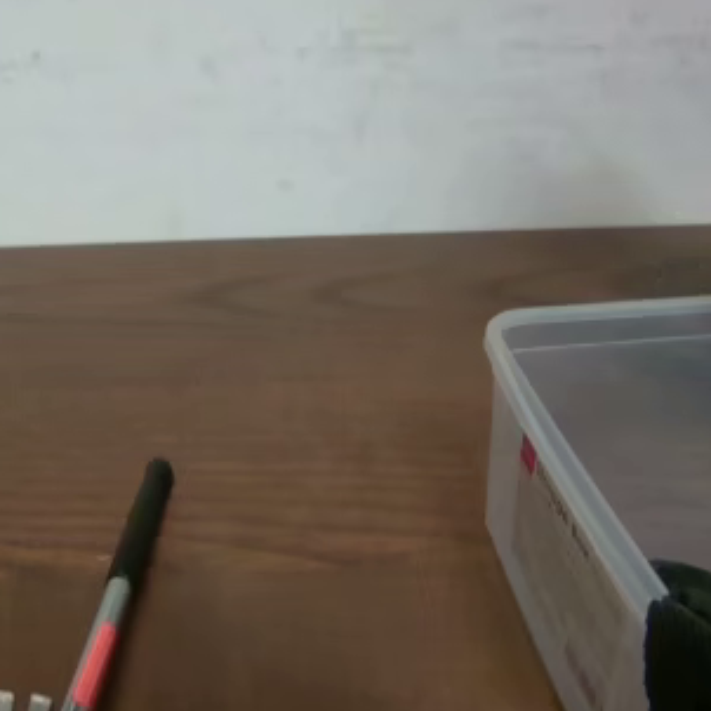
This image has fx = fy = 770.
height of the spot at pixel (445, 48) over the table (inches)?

5.7 inches

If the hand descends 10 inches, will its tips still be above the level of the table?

No

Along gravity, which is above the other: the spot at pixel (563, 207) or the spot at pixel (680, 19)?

The spot at pixel (680, 19)

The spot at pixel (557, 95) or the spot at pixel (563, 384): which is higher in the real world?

The spot at pixel (557, 95)

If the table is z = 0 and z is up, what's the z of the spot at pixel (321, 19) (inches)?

6.5 inches

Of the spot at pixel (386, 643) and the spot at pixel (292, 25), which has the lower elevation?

The spot at pixel (386, 643)

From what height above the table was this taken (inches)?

9.7 inches

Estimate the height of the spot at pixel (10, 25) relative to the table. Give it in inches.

6.6 inches

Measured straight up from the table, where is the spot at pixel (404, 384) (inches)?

0.0 inches

